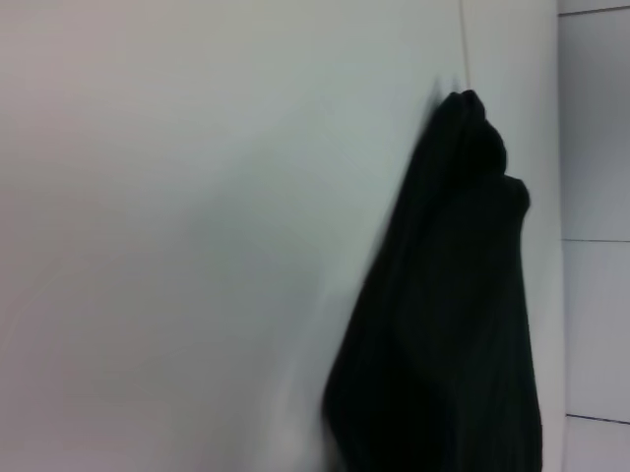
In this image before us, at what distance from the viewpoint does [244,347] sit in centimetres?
13.9

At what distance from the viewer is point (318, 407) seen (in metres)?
0.17

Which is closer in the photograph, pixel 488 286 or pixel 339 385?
pixel 339 385

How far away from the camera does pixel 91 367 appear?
98mm

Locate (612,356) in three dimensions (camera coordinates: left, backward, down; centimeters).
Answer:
(-55.5, -110.4, 21.3)

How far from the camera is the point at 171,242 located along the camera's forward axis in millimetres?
115

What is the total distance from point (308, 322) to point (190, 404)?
0.05 meters

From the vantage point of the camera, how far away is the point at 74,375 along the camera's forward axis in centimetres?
9.5

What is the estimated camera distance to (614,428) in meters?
1.16

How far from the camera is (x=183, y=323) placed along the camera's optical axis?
0.12 metres

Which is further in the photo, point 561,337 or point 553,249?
point 561,337

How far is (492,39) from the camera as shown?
1.348 feet

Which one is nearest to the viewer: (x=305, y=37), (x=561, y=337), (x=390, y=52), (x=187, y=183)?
(x=187, y=183)

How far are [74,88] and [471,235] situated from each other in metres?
0.21

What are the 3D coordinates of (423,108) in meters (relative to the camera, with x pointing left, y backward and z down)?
(-0.052, -0.272, -0.060)

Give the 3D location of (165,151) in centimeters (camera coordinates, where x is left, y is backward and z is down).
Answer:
(2.7, -11.3, -1.7)

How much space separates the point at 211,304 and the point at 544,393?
76.9cm

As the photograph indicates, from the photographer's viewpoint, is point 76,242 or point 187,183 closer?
point 76,242

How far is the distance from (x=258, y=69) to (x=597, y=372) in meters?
1.17

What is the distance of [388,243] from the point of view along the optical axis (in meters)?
0.23

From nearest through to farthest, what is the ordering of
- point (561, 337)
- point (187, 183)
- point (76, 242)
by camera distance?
1. point (76, 242)
2. point (187, 183)
3. point (561, 337)

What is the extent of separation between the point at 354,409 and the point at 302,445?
26mm
